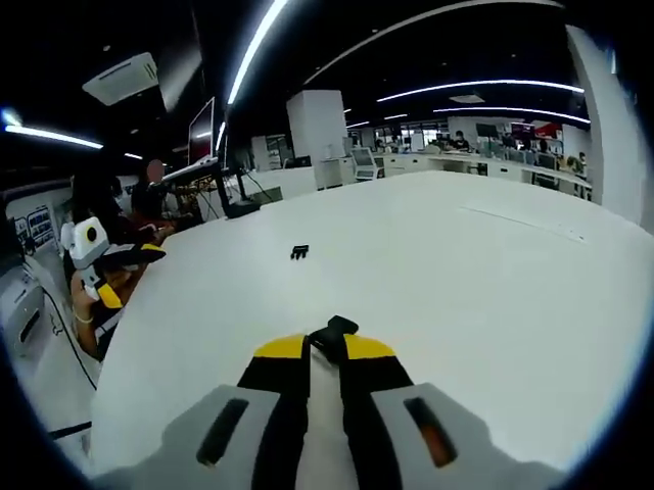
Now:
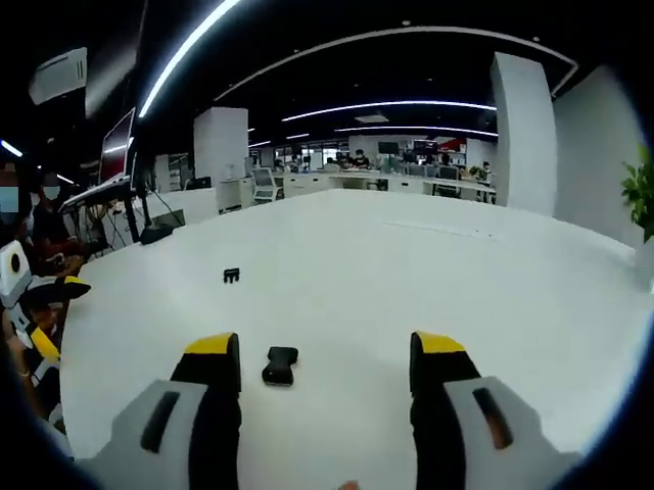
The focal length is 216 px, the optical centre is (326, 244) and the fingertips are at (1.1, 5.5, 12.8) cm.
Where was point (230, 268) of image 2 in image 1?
[299, 245]
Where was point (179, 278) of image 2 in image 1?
[251, 251]
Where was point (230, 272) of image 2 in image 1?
[299, 248]
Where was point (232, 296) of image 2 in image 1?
[298, 272]
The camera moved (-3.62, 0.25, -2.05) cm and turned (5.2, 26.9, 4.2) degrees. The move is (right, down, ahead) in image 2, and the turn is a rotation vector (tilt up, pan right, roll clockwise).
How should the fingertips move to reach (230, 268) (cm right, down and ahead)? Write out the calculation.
Match in image 1: (299, 245)
Lens distortion: too large to triangulate
Depth by eye ≈ 25.3 cm
Right of the camera ≈ -12.2 cm
Down from the camera ≈ 3.1 cm
From the fingertips = (right, down, depth) − fingertips = (-12.2, 3.1, 25.3) − (1.1, 5.5, 12.8) = (-13.3, -2.4, 12.5) cm
Between the fingers? no
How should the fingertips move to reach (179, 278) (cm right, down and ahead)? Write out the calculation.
Match in image 1: (251, 251)
Lens distortion: too large to triangulate
Depth by eye ≈ 24.1 cm
Right of the camera ≈ -20.0 cm
Down from the camera ≈ 4.6 cm
From the fingertips = (right, down, depth) − fingertips = (-20.0, 4.6, 24.1) − (1.1, 5.5, 12.8) = (-21.1, -0.9, 11.3) cm
Between the fingers? no
